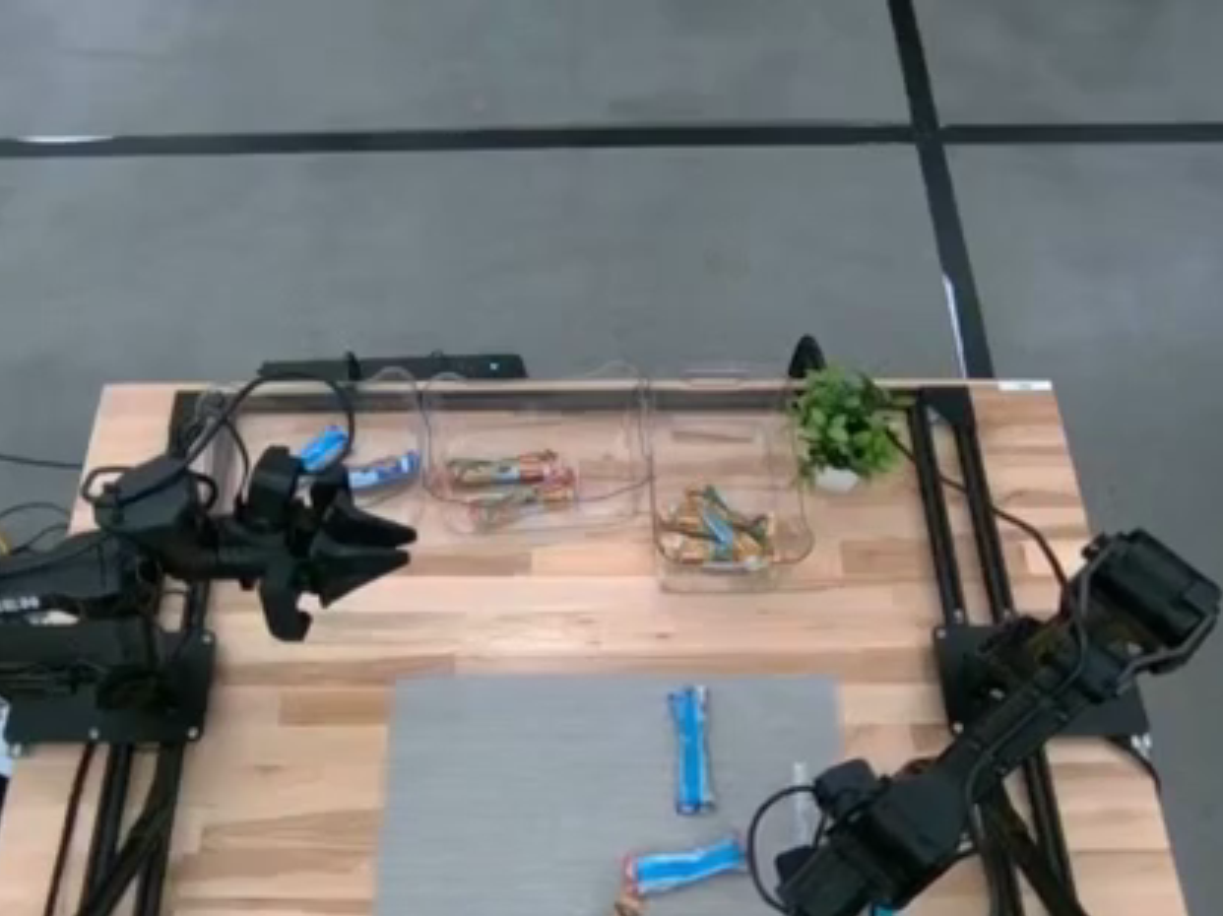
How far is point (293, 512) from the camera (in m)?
0.79
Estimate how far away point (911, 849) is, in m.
0.71
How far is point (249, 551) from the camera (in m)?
0.77
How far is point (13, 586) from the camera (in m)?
0.75
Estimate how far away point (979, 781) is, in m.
0.69
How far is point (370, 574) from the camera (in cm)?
77.3
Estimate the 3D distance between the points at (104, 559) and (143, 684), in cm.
19.2
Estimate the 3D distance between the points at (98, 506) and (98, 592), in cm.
8.7
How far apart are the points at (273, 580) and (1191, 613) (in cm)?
65.0
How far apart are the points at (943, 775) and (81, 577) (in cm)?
69.1
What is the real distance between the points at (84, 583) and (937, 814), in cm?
69.0
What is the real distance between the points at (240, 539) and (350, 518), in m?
0.09
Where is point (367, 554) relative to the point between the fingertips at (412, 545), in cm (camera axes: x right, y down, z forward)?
-3.2, 0.7, -2.6
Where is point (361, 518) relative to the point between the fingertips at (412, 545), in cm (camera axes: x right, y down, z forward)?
-4.5, -2.2, 1.4
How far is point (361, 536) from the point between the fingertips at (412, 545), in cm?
5.3
